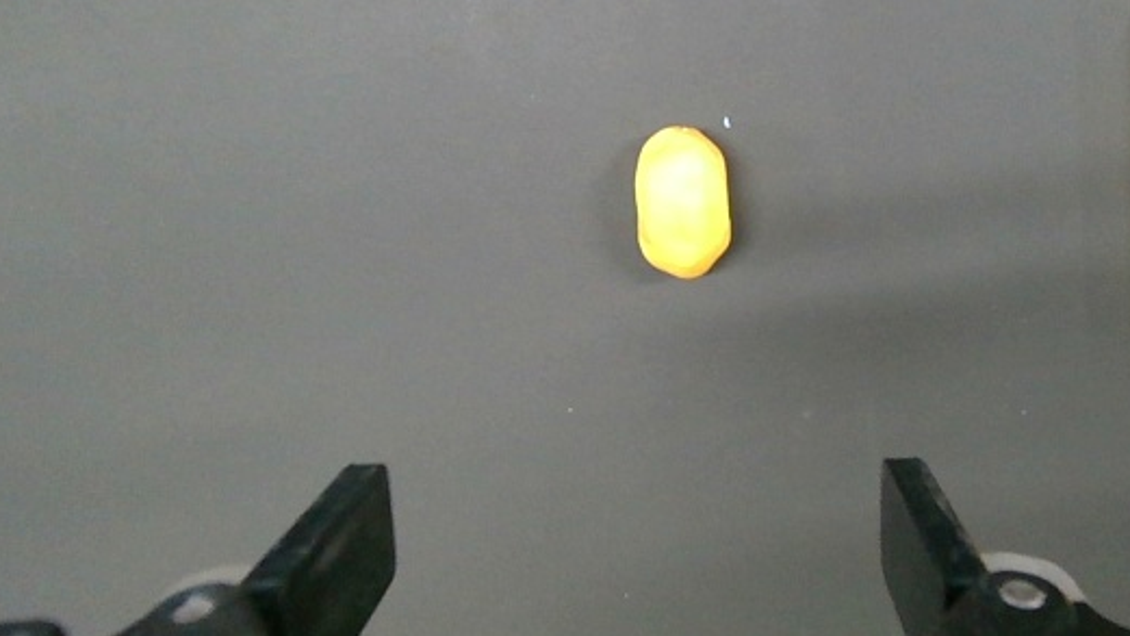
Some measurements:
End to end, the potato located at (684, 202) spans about 9.0 centimetres.
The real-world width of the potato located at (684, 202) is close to 5.6 centimetres.
